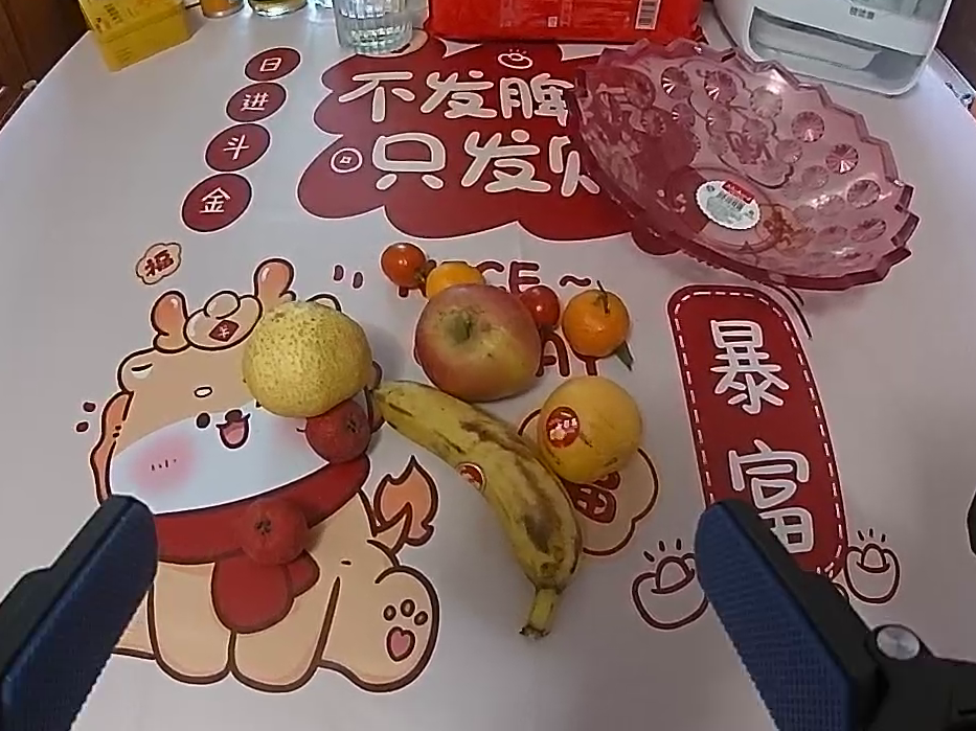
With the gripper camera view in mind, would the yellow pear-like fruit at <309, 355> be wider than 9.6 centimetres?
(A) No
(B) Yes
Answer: (A) No
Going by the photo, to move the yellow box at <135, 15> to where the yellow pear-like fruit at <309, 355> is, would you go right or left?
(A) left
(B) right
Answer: (B) right
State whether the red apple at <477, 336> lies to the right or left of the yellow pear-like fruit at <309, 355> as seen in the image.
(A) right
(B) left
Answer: (A) right
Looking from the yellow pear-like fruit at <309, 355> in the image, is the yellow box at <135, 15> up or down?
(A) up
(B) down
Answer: (A) up
